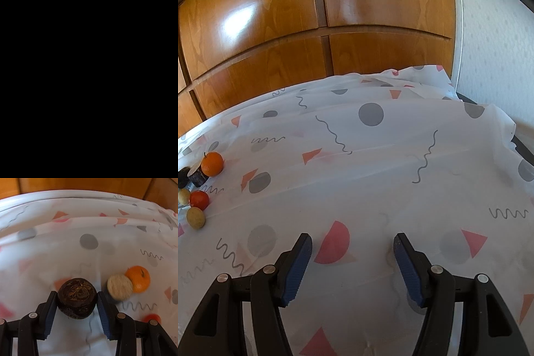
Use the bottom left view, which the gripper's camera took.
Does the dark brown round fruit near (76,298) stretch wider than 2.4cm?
yep
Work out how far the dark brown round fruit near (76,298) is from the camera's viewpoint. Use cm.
10.4cm
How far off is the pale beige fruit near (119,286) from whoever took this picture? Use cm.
12.4cm
